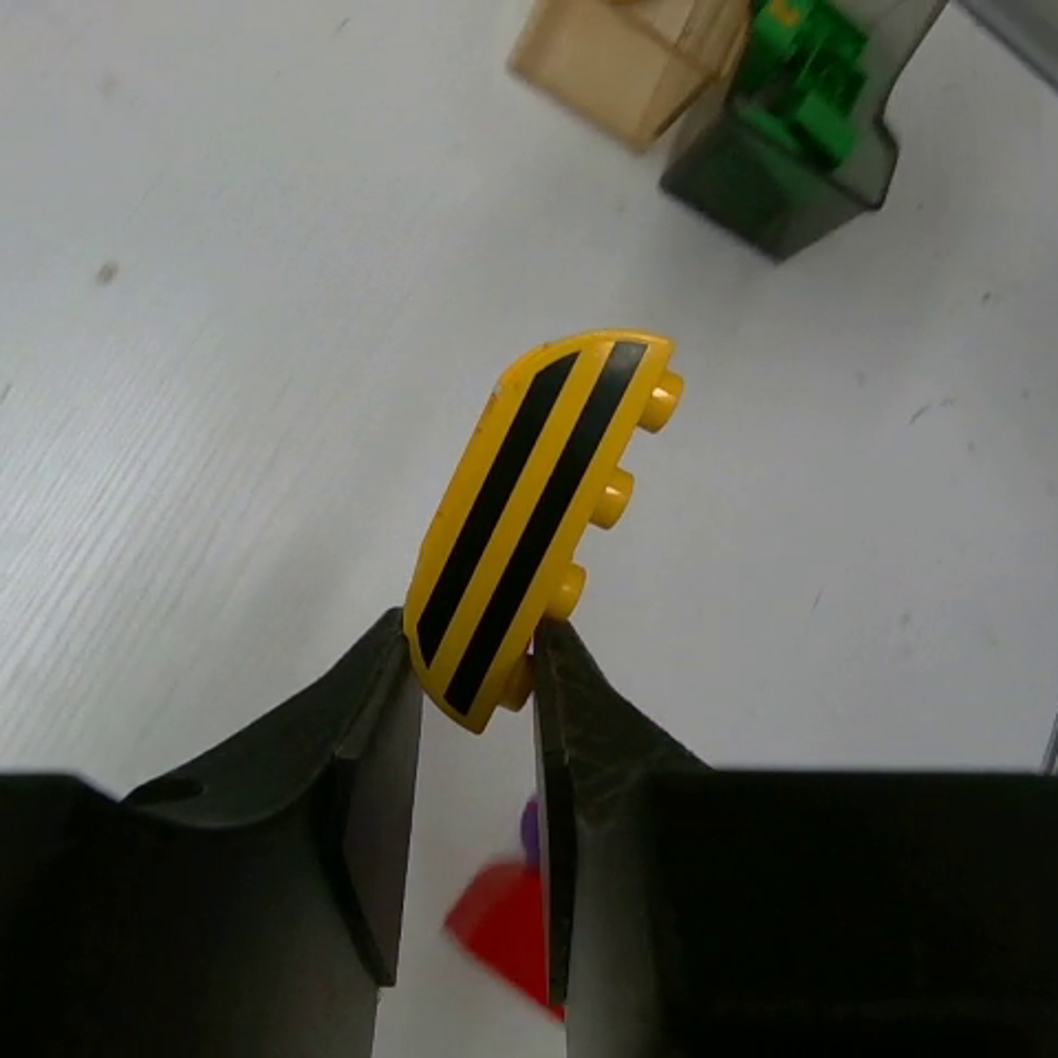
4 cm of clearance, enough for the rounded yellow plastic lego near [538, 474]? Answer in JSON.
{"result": true}

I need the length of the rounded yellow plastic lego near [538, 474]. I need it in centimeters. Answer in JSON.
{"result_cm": 5.9}

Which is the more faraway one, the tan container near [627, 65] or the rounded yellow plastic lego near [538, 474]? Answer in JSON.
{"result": "tan container"}

